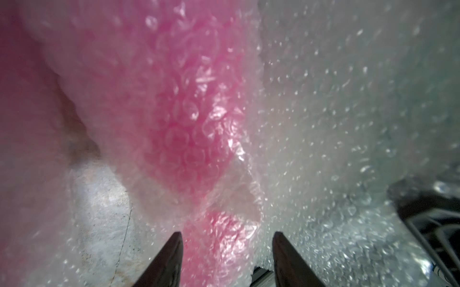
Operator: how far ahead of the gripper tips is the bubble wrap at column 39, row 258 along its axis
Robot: 0.7 centimeters
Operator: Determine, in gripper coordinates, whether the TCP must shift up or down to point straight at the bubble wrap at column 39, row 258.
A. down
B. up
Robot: A. down
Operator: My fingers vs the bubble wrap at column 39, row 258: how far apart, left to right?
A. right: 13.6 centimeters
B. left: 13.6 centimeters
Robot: B. left: 13.6 centimeters
